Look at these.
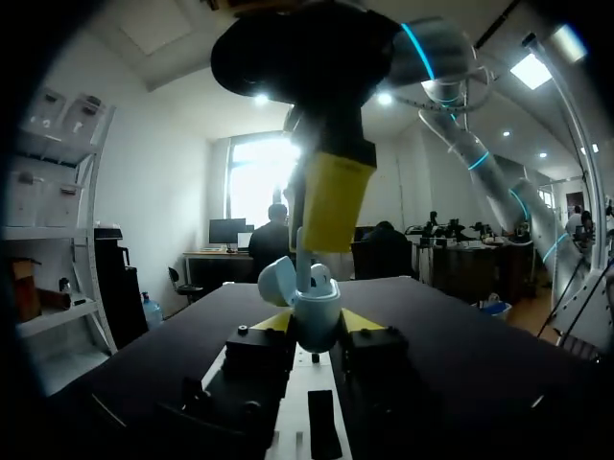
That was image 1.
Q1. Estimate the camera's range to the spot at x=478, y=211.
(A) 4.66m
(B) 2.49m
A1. B

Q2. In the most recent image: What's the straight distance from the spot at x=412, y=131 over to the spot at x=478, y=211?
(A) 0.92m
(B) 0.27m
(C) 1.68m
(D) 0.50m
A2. C

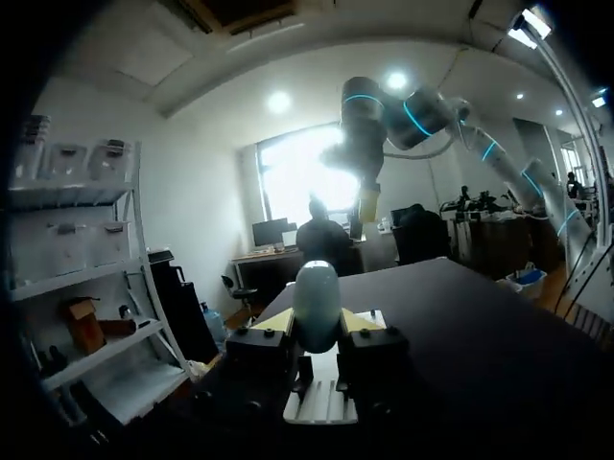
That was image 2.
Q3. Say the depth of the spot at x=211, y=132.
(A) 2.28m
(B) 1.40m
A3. A

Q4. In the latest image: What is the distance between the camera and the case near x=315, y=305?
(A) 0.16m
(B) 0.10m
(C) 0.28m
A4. B

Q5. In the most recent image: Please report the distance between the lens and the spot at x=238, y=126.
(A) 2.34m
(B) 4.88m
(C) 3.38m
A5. A

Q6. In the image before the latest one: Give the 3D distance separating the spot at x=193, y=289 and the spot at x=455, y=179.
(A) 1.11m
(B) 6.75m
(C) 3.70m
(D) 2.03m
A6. C

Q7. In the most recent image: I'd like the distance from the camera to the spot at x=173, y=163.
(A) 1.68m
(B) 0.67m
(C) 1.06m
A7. A

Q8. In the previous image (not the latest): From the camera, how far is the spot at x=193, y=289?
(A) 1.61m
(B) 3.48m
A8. A

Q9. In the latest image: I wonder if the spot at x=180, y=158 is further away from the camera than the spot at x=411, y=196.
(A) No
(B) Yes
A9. A

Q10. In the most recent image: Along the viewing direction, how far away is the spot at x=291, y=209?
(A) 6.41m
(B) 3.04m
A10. B

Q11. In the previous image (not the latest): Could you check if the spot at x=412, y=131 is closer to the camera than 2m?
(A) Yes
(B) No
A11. B

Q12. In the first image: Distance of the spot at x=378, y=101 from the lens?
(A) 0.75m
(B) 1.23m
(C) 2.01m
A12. C

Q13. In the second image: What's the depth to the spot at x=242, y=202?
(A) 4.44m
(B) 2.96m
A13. B

